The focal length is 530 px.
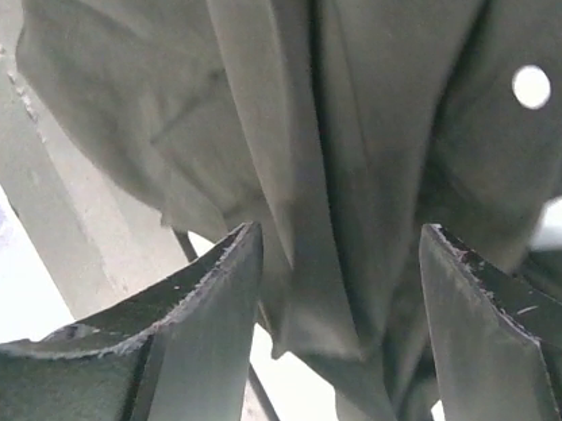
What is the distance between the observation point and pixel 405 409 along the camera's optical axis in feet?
0.661

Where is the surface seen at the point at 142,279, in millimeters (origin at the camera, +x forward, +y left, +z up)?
(350, 87, -43)

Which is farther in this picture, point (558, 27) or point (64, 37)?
point (64, 37)

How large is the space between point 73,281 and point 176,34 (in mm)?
217

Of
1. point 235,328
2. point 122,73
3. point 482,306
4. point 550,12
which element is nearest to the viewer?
point 482,306

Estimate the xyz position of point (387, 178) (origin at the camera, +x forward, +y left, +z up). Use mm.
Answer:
(178, -36, 11)

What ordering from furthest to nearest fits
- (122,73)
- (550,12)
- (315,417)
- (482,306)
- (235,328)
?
(315,417)
(122,73)
(550,12)
(235,328)
(482,306)

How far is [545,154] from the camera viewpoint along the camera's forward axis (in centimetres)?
17.6

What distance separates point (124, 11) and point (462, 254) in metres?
0.191

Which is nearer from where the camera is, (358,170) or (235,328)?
(235,328)

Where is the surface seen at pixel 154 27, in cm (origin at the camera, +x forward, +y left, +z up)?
(23.3, 5.6, 8.1)

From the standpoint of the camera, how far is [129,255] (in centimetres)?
34.7

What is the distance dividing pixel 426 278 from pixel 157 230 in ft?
0.751

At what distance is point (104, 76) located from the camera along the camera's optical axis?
25.6cm

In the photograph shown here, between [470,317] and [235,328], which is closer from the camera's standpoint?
[470,317]

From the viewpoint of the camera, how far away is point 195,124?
237 mm

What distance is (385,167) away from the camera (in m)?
0.177

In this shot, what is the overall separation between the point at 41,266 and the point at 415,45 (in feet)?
1.071

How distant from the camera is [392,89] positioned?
16.8cm

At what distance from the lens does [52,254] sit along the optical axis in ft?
1.246

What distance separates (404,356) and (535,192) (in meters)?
0.078

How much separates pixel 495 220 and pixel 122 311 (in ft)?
0.480

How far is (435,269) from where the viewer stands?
0.386ft
